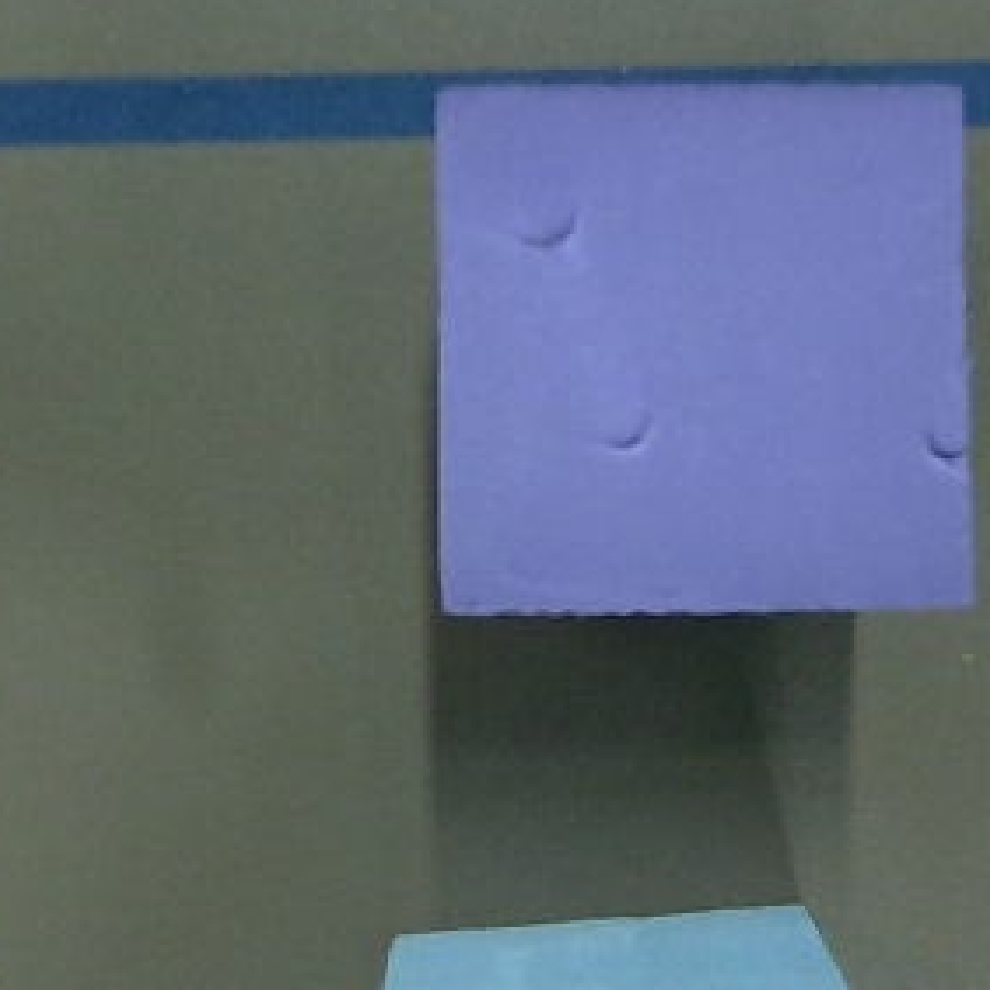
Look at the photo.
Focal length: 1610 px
the purple block measured width	6.0 cm.
the purple block depth value	18.6 cm.
